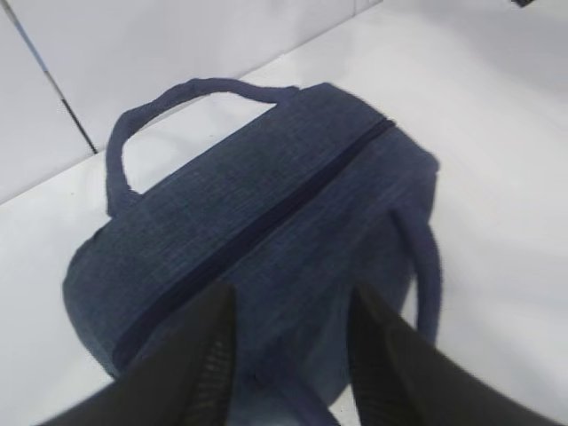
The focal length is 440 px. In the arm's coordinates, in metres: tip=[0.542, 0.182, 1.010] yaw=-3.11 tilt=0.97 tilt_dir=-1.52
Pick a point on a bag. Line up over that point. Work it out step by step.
Bag: at (267, 214)
Going straight down, the gripper lands: below the image
Gap right in the image ≈ -0.012 m
Gap up in the image ≈ 0.064 m
Image right, in the arm's axes = (cos(yaw), sin(yaw)) = (cos(-3.11), sin(-3.11)) = (-1.000, -0.032)
Image up, in the arm's axes = (-sin(yaw), cos(yaw)) = (0.032, -1.000)
Move = gap right · image right + gap up · image up = -0.012 · (-1.000, -0.032) + 0.064 · (0.032, -1.000) = (0.014, -0.064) m
Goal = tip + move = (0.542, 0.182) + (0.014, -0.064) = (0.556, 0.118) m
Length of the move = √(0.014² + (-0.064)²) = 0.066 m
Already lined up (within 0.02 m)? 0.066 ≥ 0.02, so no
